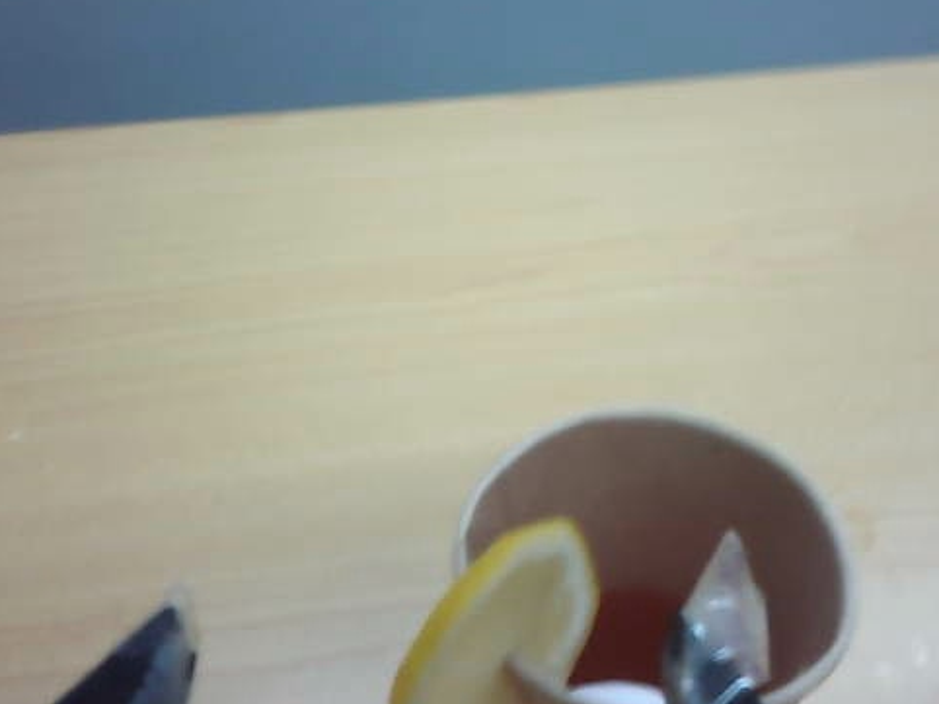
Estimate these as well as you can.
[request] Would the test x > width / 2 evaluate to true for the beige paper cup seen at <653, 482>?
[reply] Yes.
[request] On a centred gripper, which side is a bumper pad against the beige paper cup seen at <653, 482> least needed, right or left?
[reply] Left.
